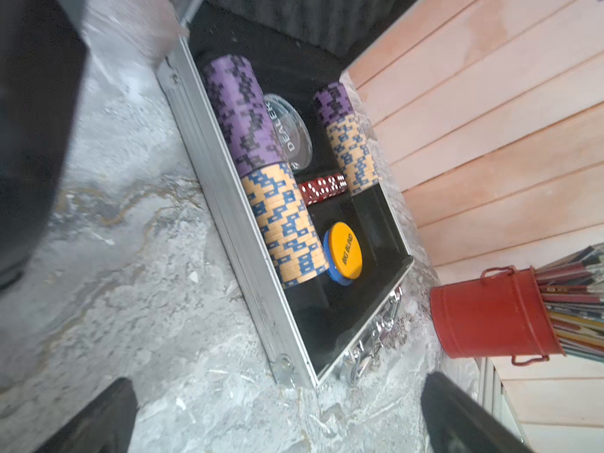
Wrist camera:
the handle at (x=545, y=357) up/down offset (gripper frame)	7.5 inches down
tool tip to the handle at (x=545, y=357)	15.5 inches
